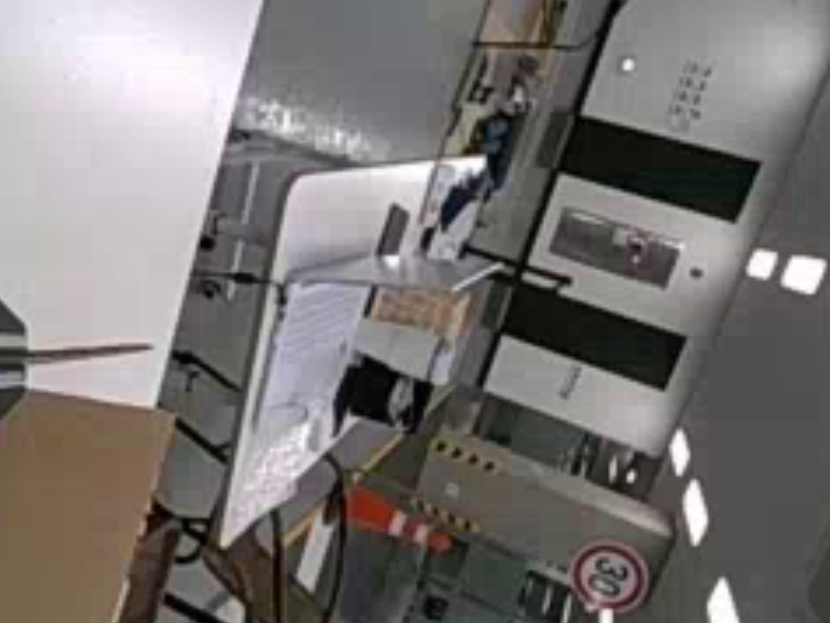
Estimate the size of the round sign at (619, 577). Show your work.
Real size ≈ 41.9 cm
Opposite edges: (576, 577), (646, 577)
Size in pixels = 646 - 576 = 70 px
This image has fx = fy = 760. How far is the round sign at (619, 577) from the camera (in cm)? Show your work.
Depth = focal length · real size / size in pixels = 760 · 41.9 / 70 = 454.9 cm
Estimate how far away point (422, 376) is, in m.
1.446
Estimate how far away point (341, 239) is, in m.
1.221
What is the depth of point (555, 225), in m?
9.830
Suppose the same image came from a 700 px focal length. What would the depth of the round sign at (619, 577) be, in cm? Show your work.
Depth = focal length · real size / size in pixels = 700 · 41.9 / 70 = 419.0 cm
